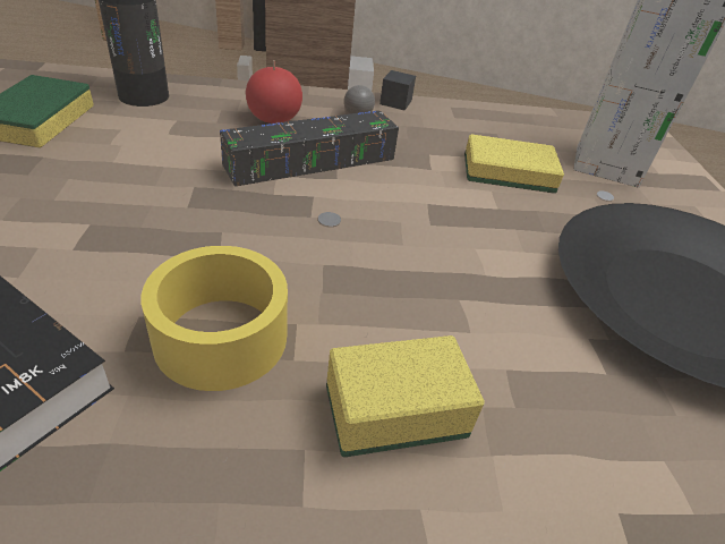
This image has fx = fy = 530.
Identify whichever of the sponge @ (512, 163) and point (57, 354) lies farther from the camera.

sponge @ (512, 163)

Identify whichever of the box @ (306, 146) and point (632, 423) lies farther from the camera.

box @ (306, 146)

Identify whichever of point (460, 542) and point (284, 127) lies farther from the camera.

point (284, 127)

